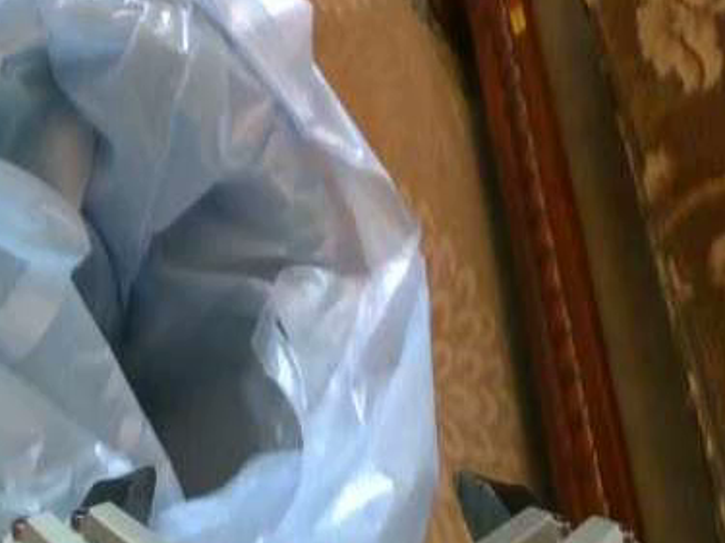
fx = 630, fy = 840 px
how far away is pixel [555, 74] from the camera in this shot It's about 0.850 meters away.
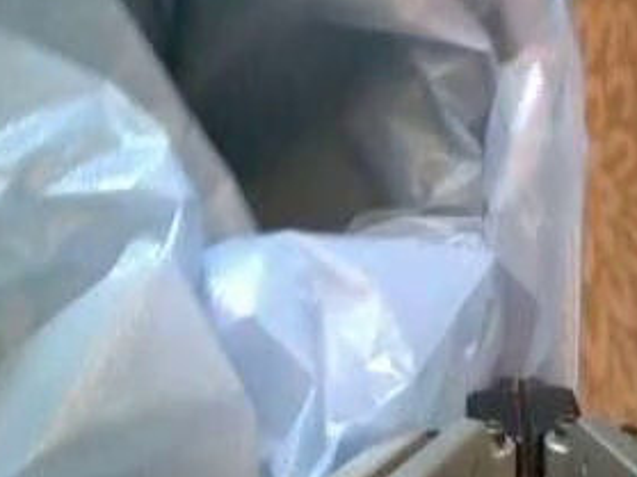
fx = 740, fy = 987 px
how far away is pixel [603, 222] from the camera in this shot It's about 0.648 meters away.
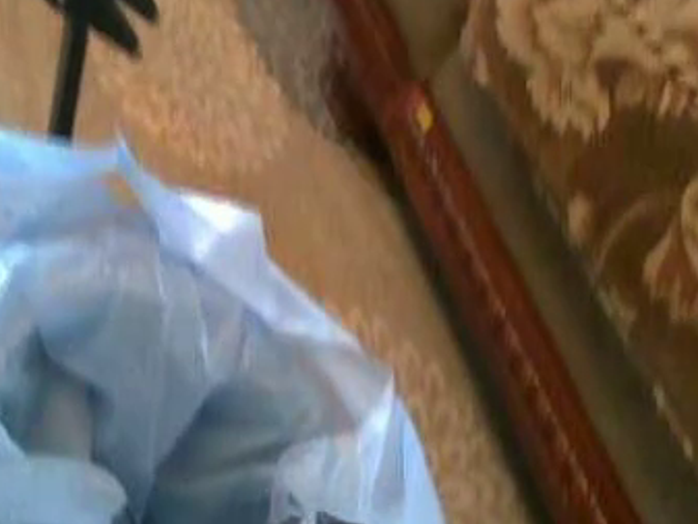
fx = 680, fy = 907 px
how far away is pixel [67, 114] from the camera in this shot It's about 0.528 meters away.
